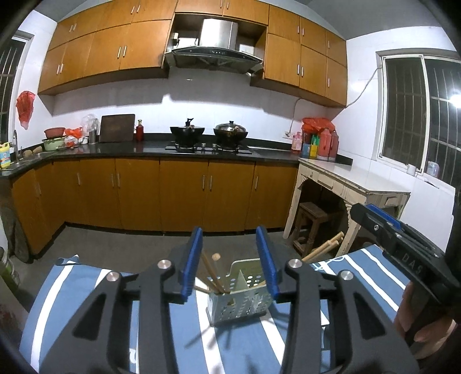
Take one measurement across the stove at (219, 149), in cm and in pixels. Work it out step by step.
Actual size ~ 77.6 cm
Endpoints: (166, 146), (251, 151)
Apparent size = sqrt((251 - 166)**2 + (151 - 146)**2) = 85 px
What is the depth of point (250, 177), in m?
1.469
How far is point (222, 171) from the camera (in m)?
1.403
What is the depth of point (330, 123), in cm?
183.1
